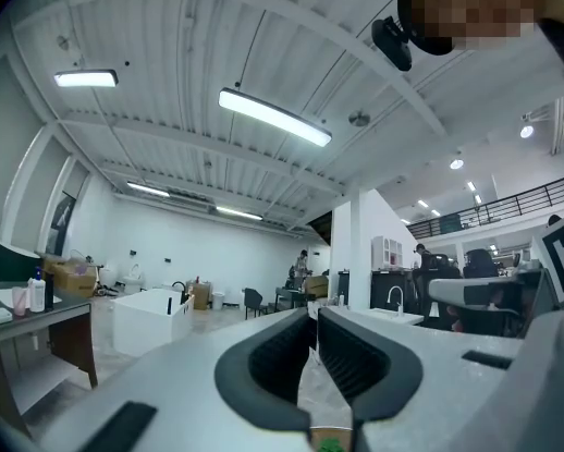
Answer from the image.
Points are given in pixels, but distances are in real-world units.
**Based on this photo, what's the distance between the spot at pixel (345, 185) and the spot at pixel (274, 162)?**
About 1.31 m

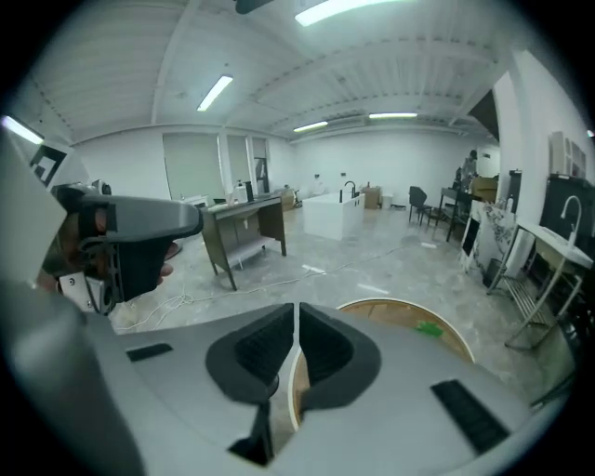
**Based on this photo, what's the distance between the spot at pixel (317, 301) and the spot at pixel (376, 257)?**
About 0.96 m

